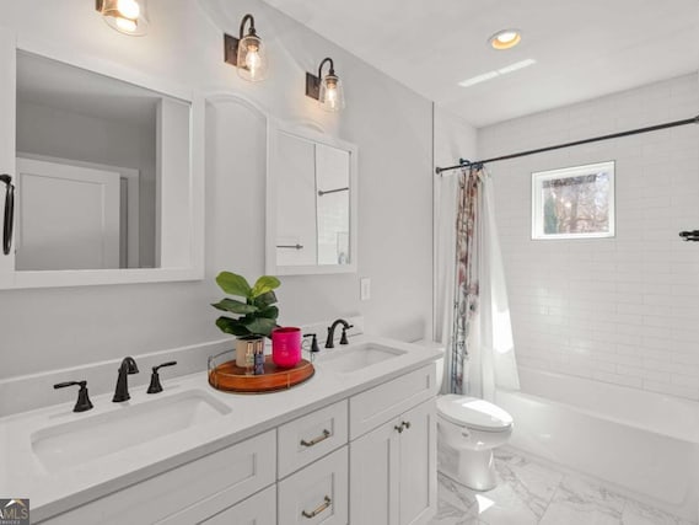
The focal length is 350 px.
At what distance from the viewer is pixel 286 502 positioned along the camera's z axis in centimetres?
104

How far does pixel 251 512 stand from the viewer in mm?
950

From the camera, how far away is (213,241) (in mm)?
1418

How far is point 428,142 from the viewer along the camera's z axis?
8.53 ft

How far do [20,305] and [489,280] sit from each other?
7.93ft

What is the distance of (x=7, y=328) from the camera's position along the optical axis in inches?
39.0

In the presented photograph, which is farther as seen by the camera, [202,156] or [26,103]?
[202,156]

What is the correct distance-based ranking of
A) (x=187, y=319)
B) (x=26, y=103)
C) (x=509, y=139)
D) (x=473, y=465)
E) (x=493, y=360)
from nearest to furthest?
(x=26, y=103), (x=187, y=319), (x=473, y=465), (x=493, y=360), (x=509, y=139)

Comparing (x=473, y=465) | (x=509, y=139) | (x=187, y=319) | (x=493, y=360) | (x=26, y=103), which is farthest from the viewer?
(x=509, y=139)

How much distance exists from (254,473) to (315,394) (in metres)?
0.28

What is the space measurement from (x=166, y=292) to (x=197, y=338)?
0.22 m

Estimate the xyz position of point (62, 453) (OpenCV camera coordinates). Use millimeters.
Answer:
(-751, 496, 909)

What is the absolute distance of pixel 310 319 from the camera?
1.78 m

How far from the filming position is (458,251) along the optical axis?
2570mm

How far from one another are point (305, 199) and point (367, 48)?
0.96 metres

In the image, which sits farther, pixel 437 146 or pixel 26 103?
pixel 437 146

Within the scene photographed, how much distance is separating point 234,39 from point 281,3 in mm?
337

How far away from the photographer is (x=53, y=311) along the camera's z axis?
106 centimetres

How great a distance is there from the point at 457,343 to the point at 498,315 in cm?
35

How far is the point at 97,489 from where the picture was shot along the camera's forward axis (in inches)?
27.3

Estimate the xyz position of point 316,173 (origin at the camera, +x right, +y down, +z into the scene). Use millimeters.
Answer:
(-172, -458, 1820)

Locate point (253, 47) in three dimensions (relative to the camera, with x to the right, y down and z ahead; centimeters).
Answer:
(-39, -87, 142)
